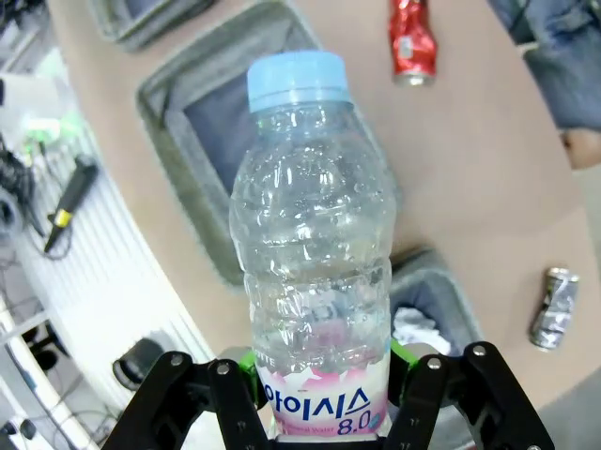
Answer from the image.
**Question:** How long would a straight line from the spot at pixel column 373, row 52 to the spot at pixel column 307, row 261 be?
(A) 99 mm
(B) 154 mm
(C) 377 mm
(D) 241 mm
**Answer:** (C) 377 mm

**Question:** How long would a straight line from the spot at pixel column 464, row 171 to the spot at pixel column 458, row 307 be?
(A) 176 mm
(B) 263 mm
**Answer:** (A) 176 mm

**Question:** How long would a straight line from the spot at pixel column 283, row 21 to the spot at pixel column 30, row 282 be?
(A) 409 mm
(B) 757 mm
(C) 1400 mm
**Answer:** (B) 757 mm

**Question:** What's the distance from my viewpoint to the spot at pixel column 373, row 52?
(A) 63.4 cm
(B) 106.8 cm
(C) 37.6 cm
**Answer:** (C) 37.6 cm

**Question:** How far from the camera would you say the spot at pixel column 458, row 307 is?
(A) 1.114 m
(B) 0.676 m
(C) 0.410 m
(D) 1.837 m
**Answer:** (C) 0.410 m

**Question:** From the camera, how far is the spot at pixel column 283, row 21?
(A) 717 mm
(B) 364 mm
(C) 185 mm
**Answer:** (B) 364 mm

